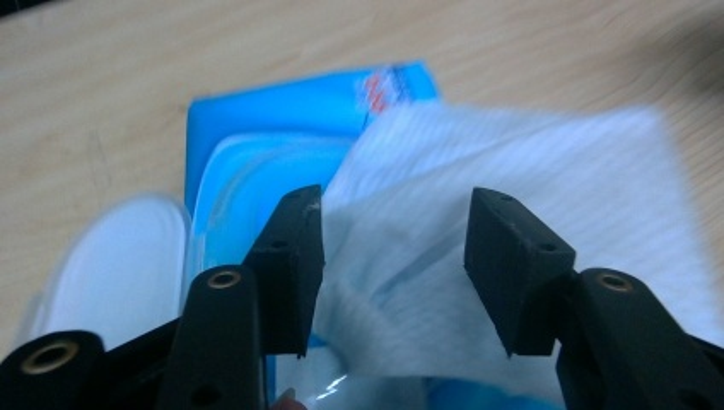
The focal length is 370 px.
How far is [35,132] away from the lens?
0.851 feet

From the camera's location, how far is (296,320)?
0.08m

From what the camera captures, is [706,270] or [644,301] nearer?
[644,301]

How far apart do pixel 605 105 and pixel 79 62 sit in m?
0.39

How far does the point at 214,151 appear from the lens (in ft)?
0.49

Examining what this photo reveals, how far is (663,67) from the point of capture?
245 millimetres

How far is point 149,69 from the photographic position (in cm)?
28.5

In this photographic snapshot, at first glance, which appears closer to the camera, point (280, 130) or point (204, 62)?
point (280, 130)

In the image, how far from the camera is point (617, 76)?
244 mm

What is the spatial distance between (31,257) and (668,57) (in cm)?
41.9

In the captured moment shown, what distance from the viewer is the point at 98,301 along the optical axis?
5.02 inches

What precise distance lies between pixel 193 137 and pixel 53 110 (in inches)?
7.66

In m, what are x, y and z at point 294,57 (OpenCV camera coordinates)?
(-0.050, -0.111, 0.278)

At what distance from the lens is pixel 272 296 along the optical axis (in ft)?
0.24

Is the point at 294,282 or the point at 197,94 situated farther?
the point at 197,94

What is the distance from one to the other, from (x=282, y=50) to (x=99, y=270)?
0.21m

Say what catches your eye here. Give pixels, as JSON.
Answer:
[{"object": "white wipe", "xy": [513, 171]}]

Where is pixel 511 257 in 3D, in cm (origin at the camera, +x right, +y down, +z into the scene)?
(3.3, 1.1, 8.0)
